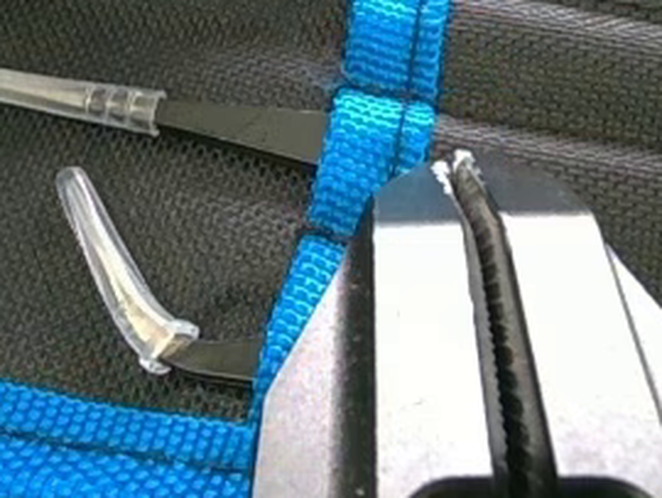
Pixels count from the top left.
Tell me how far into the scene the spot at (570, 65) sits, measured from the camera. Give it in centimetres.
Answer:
From the lens, the spot at (570, 65) is about 12.0 cm away.
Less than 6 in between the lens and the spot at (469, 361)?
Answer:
Yes
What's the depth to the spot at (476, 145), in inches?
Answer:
The spot at (476, 145) appears at a camera distance of 4.6 in.
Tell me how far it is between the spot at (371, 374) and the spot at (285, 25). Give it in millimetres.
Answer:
Measured in 3D, the distance from the spot at (371, 374) to the spot at (285, 25) is 72 mm.
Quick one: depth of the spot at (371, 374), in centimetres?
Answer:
In this image, the depth of the spot at (371, 374) is roughly 6.6 cm.
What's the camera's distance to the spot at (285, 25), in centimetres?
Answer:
The z-distance from the camera to the spot at (285, 25) is 12.7 cm.
